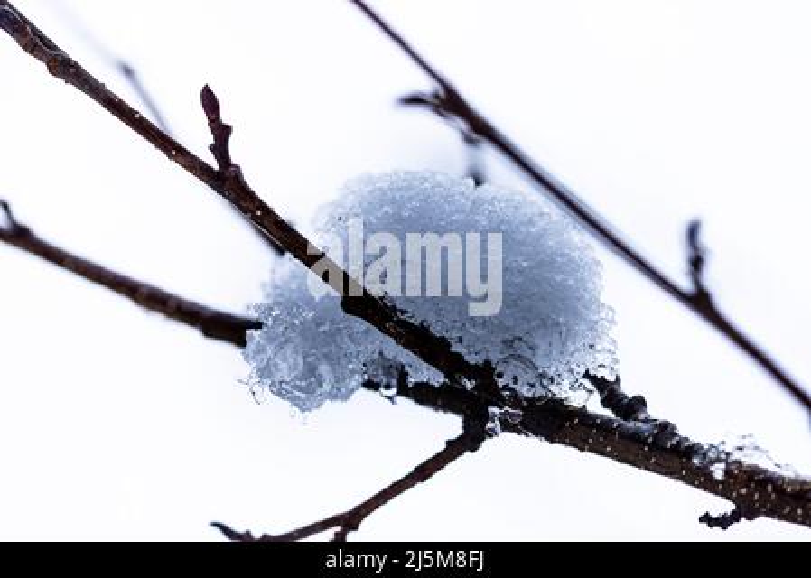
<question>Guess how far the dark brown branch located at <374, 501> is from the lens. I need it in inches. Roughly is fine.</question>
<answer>8 inches</answer>
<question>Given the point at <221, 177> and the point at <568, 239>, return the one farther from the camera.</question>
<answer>the point at <568, 239></answer>
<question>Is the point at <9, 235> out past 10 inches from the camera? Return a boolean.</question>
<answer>false</answer>
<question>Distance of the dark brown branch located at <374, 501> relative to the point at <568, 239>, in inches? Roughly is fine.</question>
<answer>2 inches</answer>
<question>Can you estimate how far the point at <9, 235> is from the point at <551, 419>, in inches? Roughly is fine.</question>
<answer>3 inches</answer>
